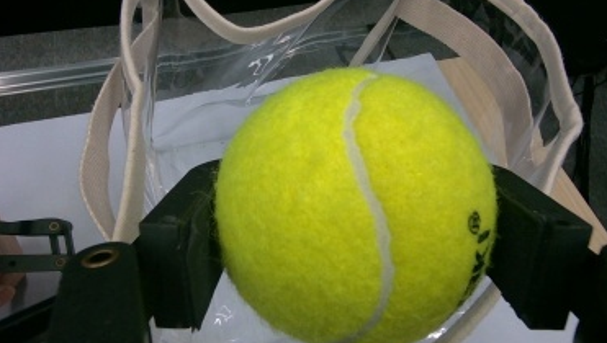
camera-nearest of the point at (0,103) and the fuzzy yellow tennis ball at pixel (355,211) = the fuzzy yellow tennis ball at pixel (355,211)
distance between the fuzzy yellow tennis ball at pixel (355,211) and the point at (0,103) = 1.440 m
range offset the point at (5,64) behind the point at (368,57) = 0.871 m
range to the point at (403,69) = 0.436 m
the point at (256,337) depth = 0.294 m
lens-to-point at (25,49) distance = 1.211 m
